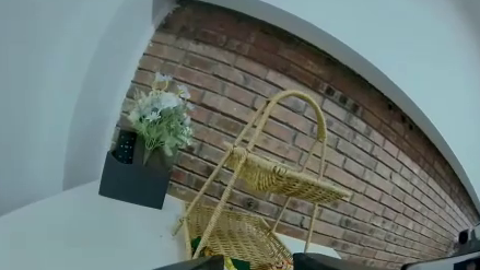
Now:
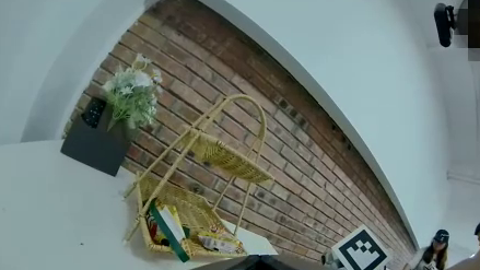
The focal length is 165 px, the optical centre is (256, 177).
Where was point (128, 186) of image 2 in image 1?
[175, 221]
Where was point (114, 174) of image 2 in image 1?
[160, 206]
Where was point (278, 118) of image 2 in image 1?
[327, 109]
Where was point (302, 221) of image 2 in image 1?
[369, 221]
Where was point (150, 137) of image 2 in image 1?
[192, 157]
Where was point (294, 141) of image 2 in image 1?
[350, 132]
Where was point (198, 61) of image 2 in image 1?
[225, 66]
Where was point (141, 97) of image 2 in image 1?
[172, 120]
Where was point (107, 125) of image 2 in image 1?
[143, 157]
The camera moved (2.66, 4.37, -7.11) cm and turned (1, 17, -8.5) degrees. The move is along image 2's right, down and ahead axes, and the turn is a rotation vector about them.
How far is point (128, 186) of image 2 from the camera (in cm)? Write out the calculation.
Same point in image 1: (175, 221)
Lens distortion: too large to triangulate
Depth: about 37.4 cm
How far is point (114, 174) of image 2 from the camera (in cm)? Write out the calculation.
Same point in image 1: (160, 206)
Lens distortion: too large to triangulate
Depth: about 36.1 cm
